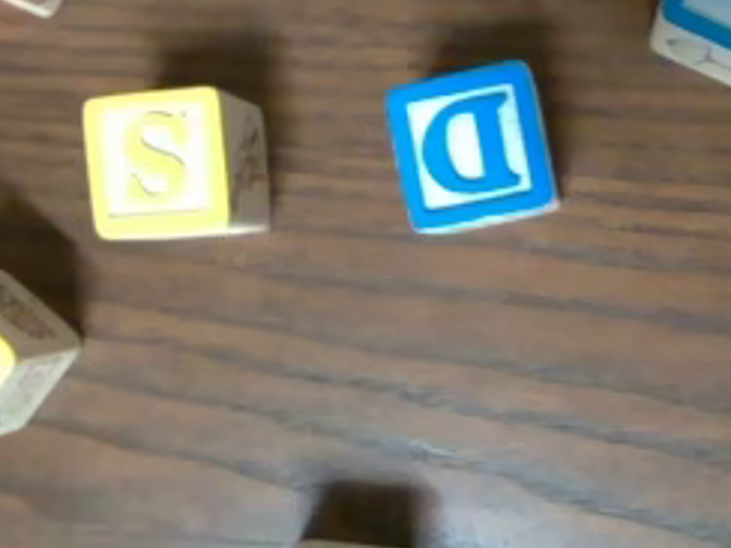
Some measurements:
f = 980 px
**Suppose a camera move to centre the yellow-topped cube at <175, 139> is too small. Which side of centre will the yellow-topped cube at <175, 139> still be on, right or left?**
Left.

**Suppose a hand passes sideways just in front of the lens, blocking the blue block at <465, 118> earlier than the yellow-topped cube at <175, 139>. From which side, right or left, did it enter?**
Right.

